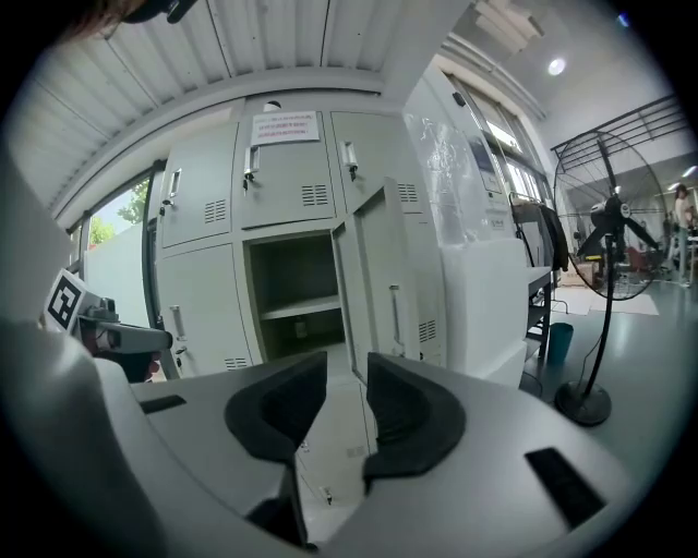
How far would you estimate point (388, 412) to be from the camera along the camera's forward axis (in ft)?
0.246

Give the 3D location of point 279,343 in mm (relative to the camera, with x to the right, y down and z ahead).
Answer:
(-307, 308, 675)

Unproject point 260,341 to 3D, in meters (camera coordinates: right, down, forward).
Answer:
(-0.245, 0.185, 0.407)

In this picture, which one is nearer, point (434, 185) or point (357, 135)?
point (357, 135)

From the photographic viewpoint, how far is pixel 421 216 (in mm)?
492

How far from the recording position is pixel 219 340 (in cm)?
37.3

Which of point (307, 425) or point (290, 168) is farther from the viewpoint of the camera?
point (290, 168)

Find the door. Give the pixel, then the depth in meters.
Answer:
(382,286), 0.279 meters

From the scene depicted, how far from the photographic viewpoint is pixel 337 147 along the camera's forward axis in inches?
17.36

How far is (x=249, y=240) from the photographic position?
399 millimetres

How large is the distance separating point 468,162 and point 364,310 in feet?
3.148

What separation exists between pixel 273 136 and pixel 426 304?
0.717m

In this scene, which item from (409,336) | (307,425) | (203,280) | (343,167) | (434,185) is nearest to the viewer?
(307,425)

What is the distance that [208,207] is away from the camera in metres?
0.372

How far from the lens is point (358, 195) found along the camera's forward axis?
45.3cm

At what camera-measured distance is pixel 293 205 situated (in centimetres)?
41.5

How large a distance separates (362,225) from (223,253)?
1.232 feet

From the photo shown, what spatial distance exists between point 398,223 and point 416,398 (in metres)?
0.199
